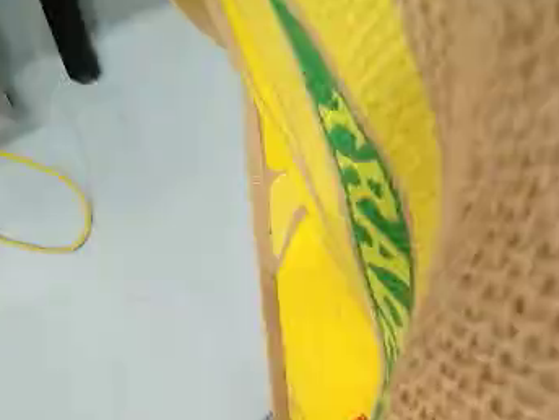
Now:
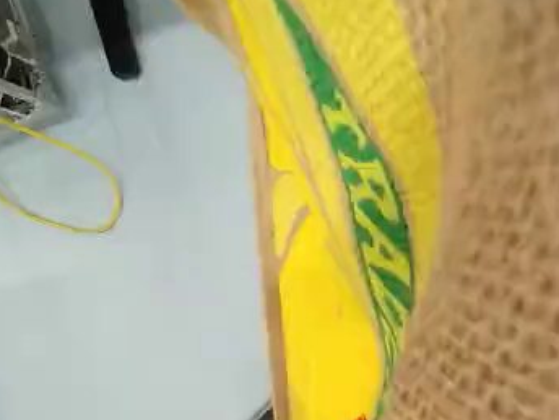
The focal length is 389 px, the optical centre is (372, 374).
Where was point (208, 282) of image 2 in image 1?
[190, 297]
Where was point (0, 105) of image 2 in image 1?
out of view
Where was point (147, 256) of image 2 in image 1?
[122, 273]
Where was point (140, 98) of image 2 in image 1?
[103, 103]
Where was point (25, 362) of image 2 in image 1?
[7, 393]
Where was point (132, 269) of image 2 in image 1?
[108, 288]
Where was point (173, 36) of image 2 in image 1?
[131, 31]
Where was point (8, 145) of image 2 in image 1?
out of view
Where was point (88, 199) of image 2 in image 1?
[56, 216]
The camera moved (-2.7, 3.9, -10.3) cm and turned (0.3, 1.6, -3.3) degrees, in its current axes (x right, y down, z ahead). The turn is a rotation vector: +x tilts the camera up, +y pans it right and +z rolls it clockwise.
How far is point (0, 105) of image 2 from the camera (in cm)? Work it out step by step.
In image 1: out of view, so can't triangulate
Estimated depth ~ 90.0 cm
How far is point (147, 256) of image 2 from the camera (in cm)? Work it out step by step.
In image 1: (122, 273)
Lens distortion: small
Without the rotation = (122, 273) rotated by (-0.3, -1.6, 3.3) degrees = (113, 259)
Shift in x = 113 - 147 = -34 px
Pixels from centre = 113 - 372 = -259 px
Depth = (focal length * move right - pixels from centre * move ahead) / shift = (389 * (-2.7) - (-259) * (-10.3)) / (-34) = (-1050.3 - 2667.7) / (-34) = -3718 / (-34) = 109.4 cm
